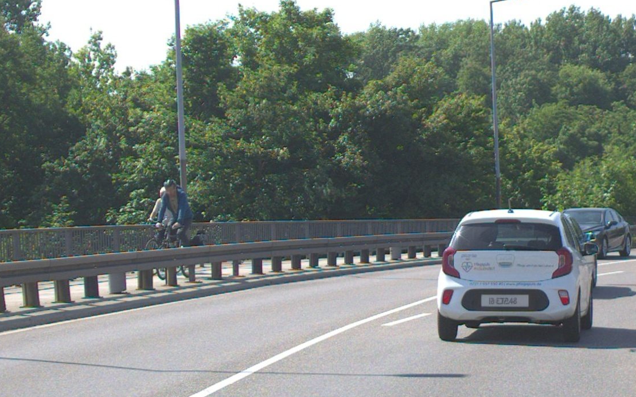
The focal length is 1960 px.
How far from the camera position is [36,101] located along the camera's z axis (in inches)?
3023

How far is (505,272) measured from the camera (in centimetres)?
2131

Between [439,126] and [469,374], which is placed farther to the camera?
[439,126]

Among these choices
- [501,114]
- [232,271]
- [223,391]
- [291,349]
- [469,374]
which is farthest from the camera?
[501,114]

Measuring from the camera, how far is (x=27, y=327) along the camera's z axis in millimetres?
23124

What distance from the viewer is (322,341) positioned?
841 inches

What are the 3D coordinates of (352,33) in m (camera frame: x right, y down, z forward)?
(1.26, -5.89, 70.65)

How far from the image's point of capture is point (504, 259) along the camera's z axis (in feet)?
69.9

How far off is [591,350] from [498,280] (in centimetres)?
152

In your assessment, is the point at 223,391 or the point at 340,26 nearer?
the point at 223,391

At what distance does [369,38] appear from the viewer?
70590mm

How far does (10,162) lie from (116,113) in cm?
748

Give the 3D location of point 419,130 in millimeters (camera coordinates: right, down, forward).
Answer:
(3474, -2311, 67254)

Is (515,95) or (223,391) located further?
(515,95)

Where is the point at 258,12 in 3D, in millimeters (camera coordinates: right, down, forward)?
(-2205, -6913, 73561)

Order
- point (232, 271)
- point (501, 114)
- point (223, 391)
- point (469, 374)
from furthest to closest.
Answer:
point (501, 114) → point (232, 271) → point (469, 374) → point (223, 391)

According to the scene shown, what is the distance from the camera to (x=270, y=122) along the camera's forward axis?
68.7 metres

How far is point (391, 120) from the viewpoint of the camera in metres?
66.2

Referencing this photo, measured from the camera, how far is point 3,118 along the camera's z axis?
76.2 meters

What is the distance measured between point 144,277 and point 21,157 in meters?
47.3

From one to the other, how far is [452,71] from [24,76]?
1717 centimetres

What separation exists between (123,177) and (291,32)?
9.20 meters

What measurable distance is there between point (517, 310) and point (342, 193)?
42417 mm
